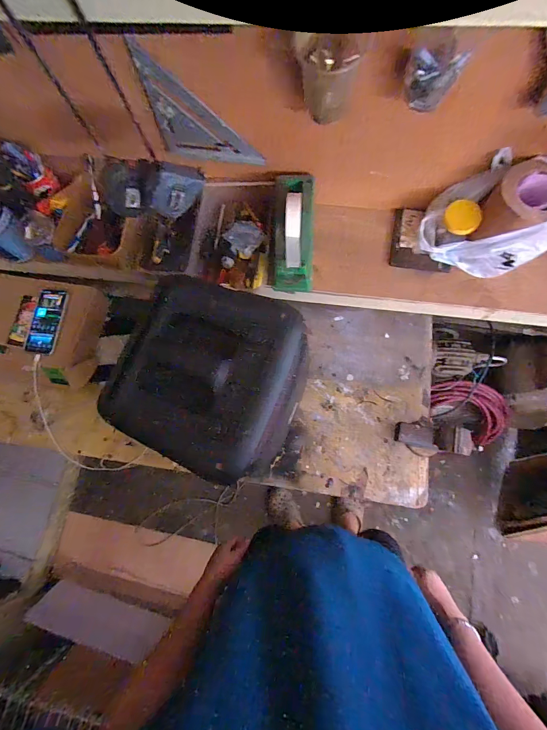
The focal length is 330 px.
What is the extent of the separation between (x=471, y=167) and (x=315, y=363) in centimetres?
46.3

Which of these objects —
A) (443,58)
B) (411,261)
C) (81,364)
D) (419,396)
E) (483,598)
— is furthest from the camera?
(483,598)

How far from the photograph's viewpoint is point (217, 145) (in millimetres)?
597

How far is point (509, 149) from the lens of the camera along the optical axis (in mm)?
529

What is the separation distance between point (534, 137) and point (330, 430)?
0.614m

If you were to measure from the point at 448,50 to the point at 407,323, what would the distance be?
47.6 centimetres

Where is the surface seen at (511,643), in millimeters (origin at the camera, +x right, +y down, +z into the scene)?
(828, 971, 1148)

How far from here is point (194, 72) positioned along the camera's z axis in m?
0.503

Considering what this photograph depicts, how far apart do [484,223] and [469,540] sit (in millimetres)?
1209

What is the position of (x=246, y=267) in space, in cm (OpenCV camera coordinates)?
(-5.5, -19.8, 66.9)

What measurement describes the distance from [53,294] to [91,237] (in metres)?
0.166

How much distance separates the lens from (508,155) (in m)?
0.535

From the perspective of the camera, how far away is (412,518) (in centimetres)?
127.7

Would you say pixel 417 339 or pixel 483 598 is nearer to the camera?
pixel 417 339

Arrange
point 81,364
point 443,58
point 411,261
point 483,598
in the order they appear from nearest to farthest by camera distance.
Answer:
1. point 443,58
2. point 411,261
3. point 81,364
4. point 483,598

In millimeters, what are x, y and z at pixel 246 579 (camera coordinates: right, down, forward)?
(-44, 350, 537)

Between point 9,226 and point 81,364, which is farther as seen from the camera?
point 81,364

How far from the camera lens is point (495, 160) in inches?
21.22

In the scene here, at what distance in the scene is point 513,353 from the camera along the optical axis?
940 millimetres

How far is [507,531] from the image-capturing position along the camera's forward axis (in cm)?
125.4

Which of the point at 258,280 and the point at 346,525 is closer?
the point at 258,280

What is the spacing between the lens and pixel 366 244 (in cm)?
67.6

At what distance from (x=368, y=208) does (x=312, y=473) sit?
0.555m
